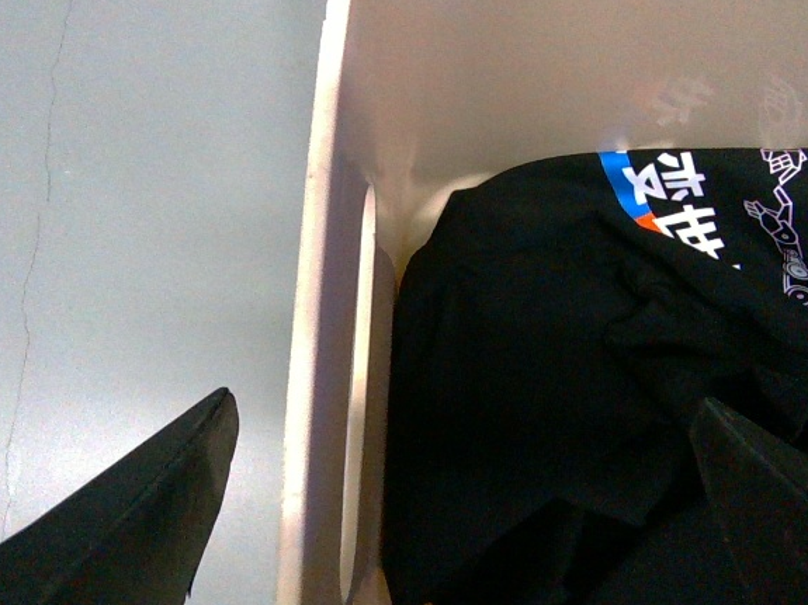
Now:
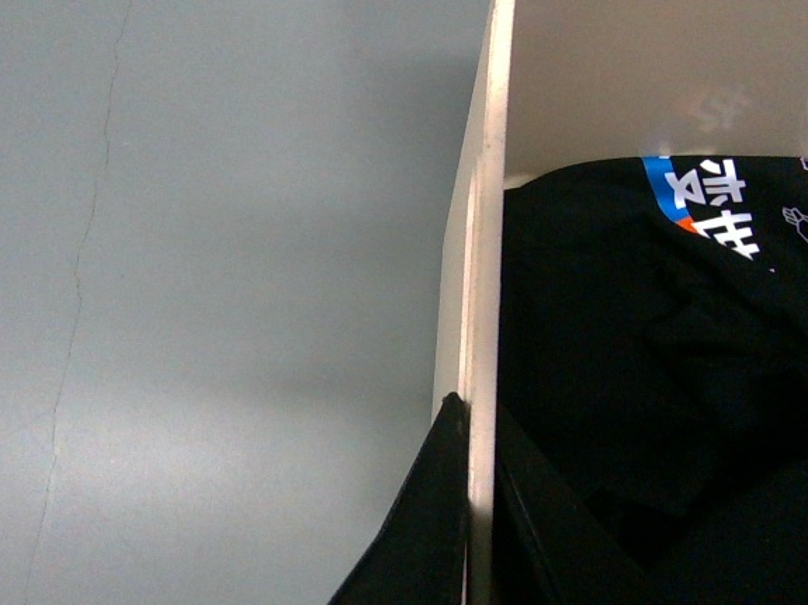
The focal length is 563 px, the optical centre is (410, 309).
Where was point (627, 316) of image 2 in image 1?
[586, 322]
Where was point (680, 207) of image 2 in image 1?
[641, 202]
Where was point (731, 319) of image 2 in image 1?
[694, 319]
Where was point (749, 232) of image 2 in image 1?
[713, 227]
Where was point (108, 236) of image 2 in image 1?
[54, 265]
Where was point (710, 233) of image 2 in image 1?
[672, 229]
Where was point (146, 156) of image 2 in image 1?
[89, 180]
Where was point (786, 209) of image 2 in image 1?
[747, 203]
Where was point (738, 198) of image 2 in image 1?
[699, 192]
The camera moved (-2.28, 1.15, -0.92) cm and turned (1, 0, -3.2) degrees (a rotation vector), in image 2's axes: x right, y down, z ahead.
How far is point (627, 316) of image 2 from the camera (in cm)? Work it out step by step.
Match in image 1: (586, 322)
Lens distortion: small
With the camera's turn undone = (586, 322) rotated by (-1, 0, 3.2) degrees = (585, 342)
Parallax in x = 585 - 627 = -42 px
Pixels from centre = 585 - 410 = 175 px
Depth = (focal length × move right - pixels from centre × move ahead) / parallax = (563 × (-2.28) - 175 × (-0.92)) / (-42) = (-1283.64 - (-161)) / (-42) = -1122.64 / (-42) = 26.7 cm
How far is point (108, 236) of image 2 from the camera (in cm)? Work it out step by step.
Match in image 1: (54, 265)
Lens distortion: small
With the camera's turn undone = (54, 265) rotated by (-1, 0, 3.2) degrees = (57, 255)
Parallax in x = 57 - 108 = -51 px
Pixels from centre = 57 - 410 = -353 px
Depth = (focal length × move right - pixels from centre × move ahead) / parallax = (563 × (-2.28) - (-353) × (-0.92)) / (-51) = (-1283.64 - 324.76) / (-51) = -1608.4 / (-51) = 31.5 cm
